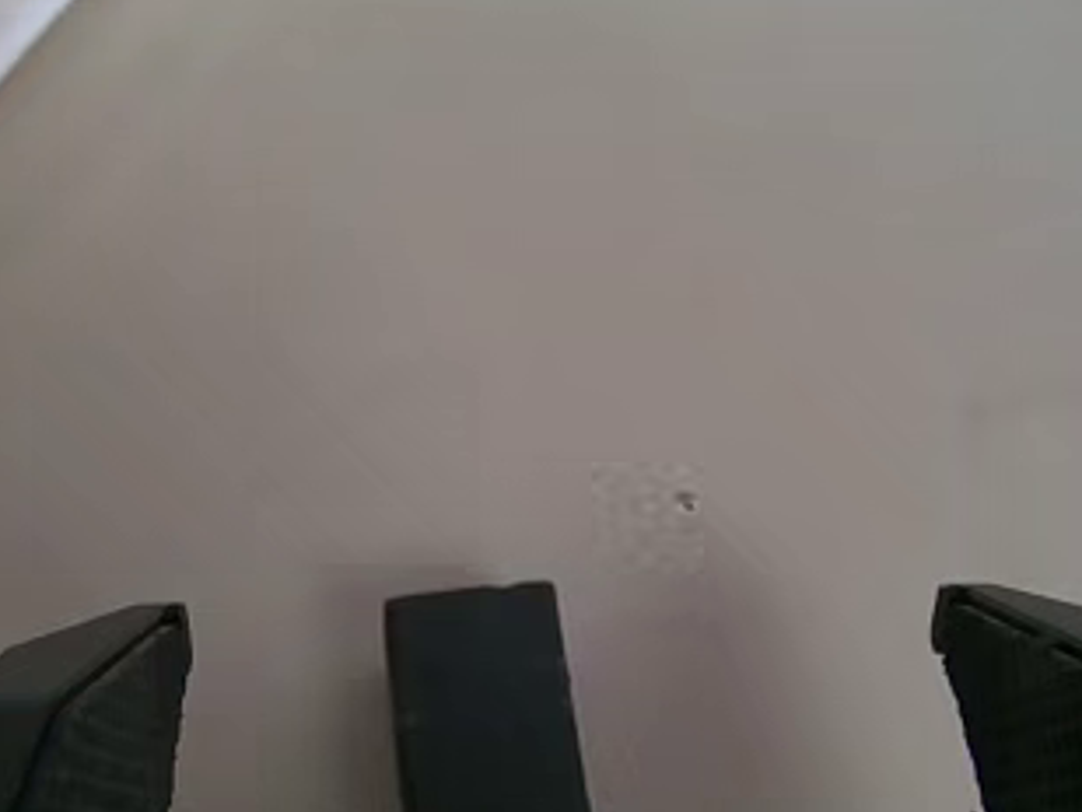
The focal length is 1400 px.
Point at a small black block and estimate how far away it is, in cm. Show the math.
Pixel: (495, 782)
Edge pixels: (399, 798), (587, 778)
Span in pixels = √((587 - 399)² + (798 - 778)²) = 189 px
True span ≈ 1.6 cm
Distance = focal length · true span / span in pixels = 1400 · 1.6 / 189 = 11.9 cm
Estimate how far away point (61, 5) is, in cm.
17.6
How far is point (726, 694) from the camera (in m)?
0.13
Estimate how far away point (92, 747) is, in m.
0.08
